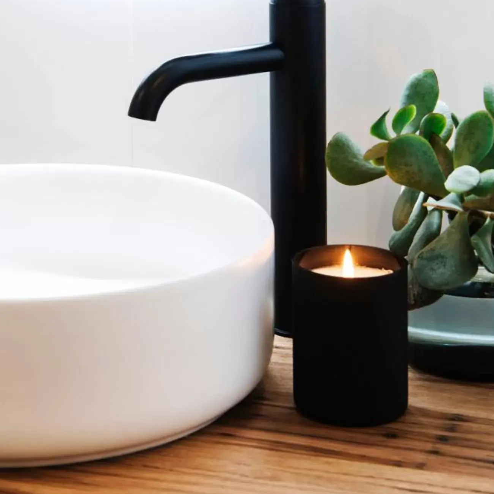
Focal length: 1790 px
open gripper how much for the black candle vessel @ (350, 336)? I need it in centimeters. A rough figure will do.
About 8 cm.
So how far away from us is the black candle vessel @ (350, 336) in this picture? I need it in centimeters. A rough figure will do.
The camera is 123 cm from the black candle vessel @ (350, 336).
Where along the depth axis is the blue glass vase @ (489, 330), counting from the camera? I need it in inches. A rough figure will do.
It's about 52 in away.
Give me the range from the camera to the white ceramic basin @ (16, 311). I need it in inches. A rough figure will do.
Roughly 45 in from the viewpoint.
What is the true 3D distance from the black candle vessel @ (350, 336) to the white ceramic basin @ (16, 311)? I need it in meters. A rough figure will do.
Straight line: 0.24 m.
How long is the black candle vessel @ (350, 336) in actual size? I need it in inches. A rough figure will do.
Best guess, 5 in.
